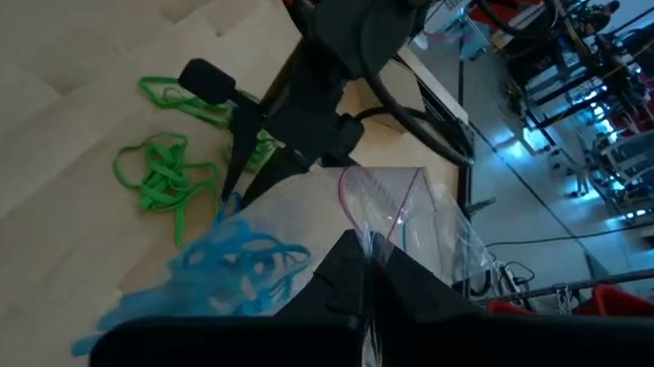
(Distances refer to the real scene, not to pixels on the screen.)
Measured point to point, the point at 632,264 and the point at 642,75 are 2.06 m apart.
In this image, the depth of the point at 94,120 is roughly 0.29 m.
The picture puts the point at 632,264 at a depth of 3.80 m.
